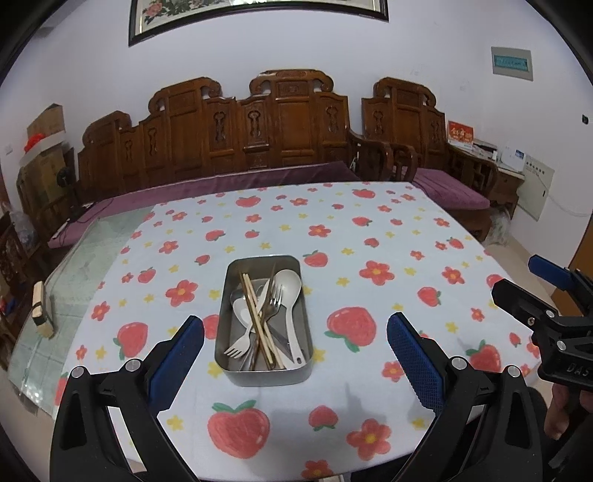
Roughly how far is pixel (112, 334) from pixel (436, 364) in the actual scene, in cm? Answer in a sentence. The distance is about 48.2 cm.
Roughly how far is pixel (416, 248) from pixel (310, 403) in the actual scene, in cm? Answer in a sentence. The distance is about 41.2 cm.
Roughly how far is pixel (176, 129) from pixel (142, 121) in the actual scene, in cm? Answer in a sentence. The distance is about 30.0 cm.
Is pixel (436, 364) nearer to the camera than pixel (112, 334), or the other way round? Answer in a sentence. The nearer one is pixel (436, 364).
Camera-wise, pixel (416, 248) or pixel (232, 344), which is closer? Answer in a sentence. Pixel (232, 344) is closer.
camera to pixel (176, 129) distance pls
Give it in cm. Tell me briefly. About 117.1 cm from the camera.
